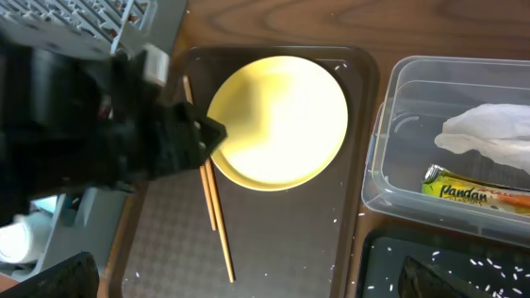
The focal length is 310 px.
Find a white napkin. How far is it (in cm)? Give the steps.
Location: (497, 132)
Endpoints: (492, 159), (509, 103)
Size in the image = √((509 - 492)² + (159 - 103)²) = 59 px
Real size ≈ 5.6 cm
Distance = focal length · real size / size in the image = 310 · 5.6 / 59 = 29.4 cm
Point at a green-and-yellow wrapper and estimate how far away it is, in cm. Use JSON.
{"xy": [472, 189], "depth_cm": 31.1}
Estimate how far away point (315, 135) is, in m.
0.390
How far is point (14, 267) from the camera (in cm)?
38.1
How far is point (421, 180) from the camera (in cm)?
33.6
